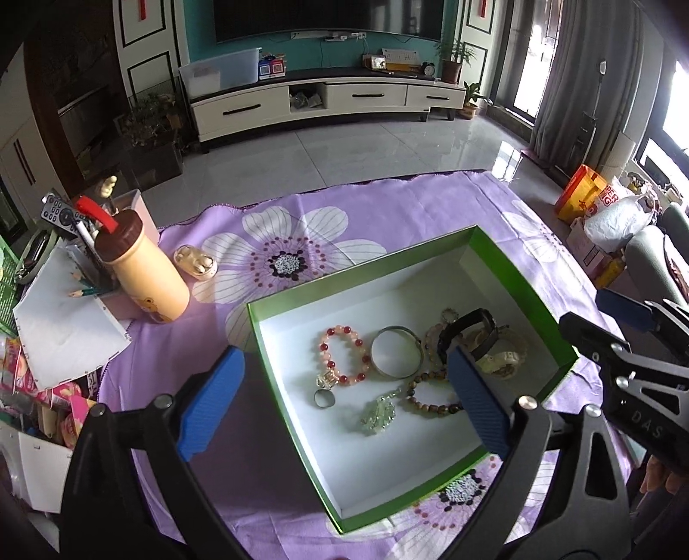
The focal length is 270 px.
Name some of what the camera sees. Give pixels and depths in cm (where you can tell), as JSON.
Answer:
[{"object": "green box", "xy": [302, 297], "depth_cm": 24.7}, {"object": "beige bottle", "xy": [142, 276], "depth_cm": 22.1}, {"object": "brown bead bracelet", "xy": [431, 401]}, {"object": "green pendant", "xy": [379, 412], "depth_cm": 22.0}, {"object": "ring", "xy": [324, 399]}, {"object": "earbud case", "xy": [196, 263], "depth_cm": 31.8}]

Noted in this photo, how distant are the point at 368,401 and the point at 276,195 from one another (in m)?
1.096

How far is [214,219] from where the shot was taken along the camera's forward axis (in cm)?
38.2

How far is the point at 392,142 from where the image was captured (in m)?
1.523

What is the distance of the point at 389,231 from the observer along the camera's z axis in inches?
15.22

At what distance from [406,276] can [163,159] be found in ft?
5.083

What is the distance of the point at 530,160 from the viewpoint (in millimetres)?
1624

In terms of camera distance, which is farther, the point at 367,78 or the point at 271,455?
the point at 367,78

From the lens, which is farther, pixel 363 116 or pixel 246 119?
pixel 363 116

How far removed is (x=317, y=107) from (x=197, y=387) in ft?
6.000

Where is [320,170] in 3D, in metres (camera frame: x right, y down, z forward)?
(-0.124, -0.526, 1.285)

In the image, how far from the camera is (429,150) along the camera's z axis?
149.5cm

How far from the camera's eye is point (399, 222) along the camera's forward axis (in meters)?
0.399

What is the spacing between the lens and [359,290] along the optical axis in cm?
28.4

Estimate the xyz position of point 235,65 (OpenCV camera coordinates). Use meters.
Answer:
(-0.619, -1.181, 1.058)

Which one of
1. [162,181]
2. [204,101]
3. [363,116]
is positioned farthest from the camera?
[363,116]

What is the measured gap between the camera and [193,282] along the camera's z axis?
1.048 ft

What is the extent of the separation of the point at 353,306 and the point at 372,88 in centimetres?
173.6
